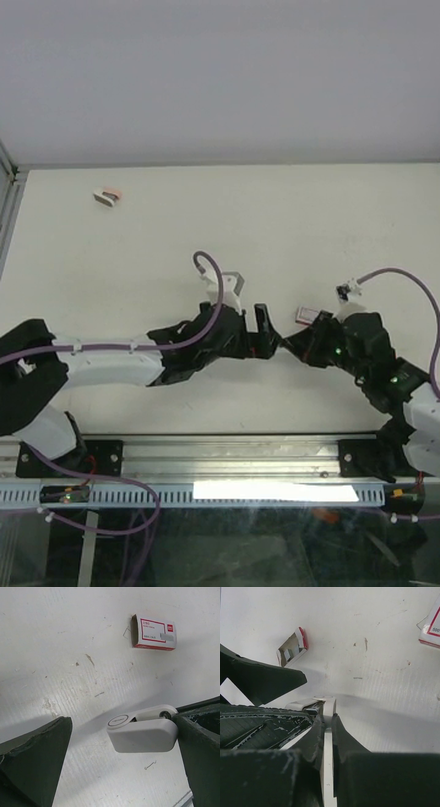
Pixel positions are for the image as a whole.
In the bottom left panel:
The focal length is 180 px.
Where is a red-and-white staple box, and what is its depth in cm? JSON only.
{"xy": [154, 632], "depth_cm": 23.5}
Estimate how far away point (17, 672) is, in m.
0.17
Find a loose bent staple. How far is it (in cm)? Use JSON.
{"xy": [150, 765], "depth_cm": 24.1}
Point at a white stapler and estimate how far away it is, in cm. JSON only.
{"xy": [142, 733], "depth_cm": 14.4}
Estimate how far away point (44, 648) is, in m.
0.18
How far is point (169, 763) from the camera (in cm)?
26.0
